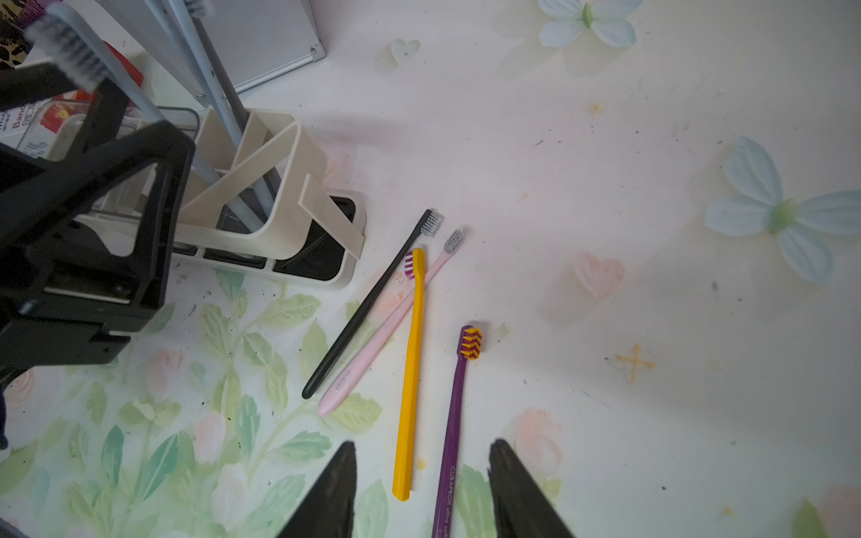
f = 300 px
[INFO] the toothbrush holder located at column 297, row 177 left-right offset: Left: 79 millimetres
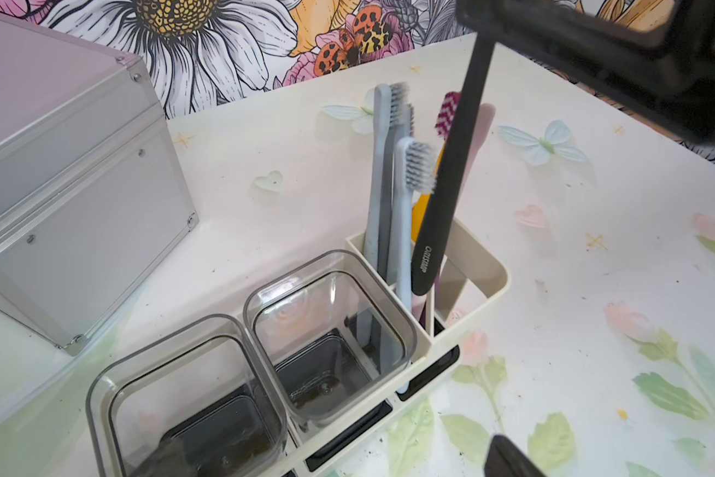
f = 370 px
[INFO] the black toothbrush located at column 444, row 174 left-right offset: Right: 45 millimetres
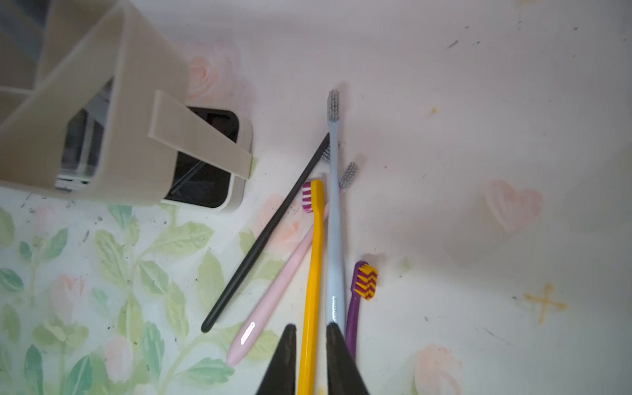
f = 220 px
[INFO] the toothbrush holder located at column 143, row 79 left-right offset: Left: 70 millimetres
